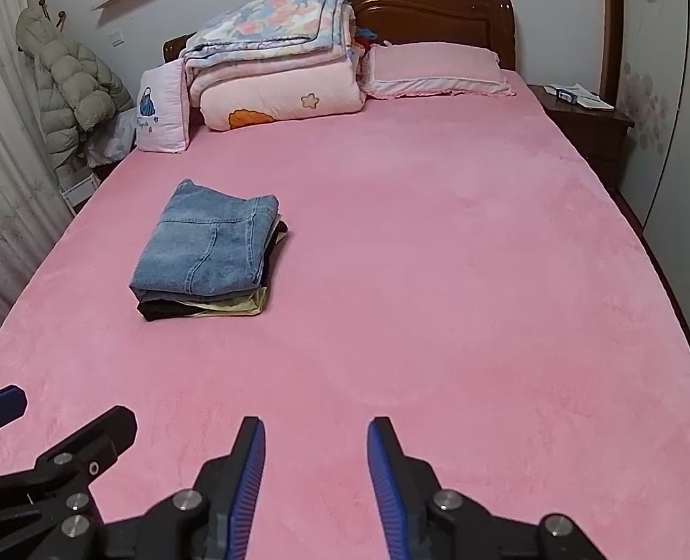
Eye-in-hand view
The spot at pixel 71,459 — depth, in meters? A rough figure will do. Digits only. 0.09
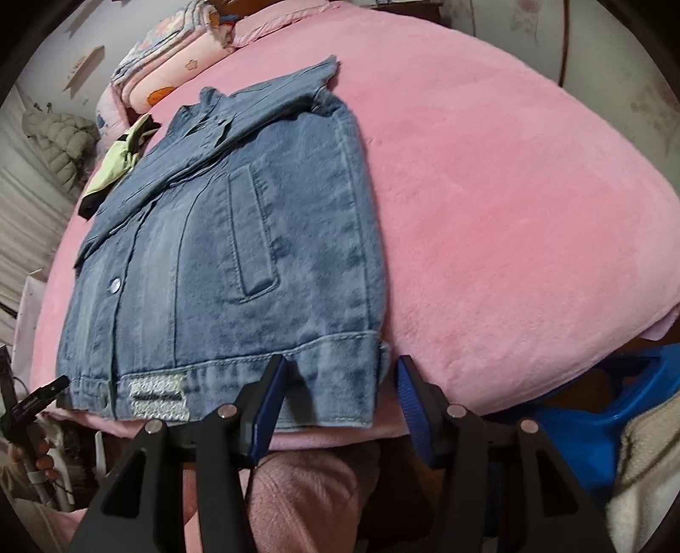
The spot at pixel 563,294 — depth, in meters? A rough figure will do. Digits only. 0.09
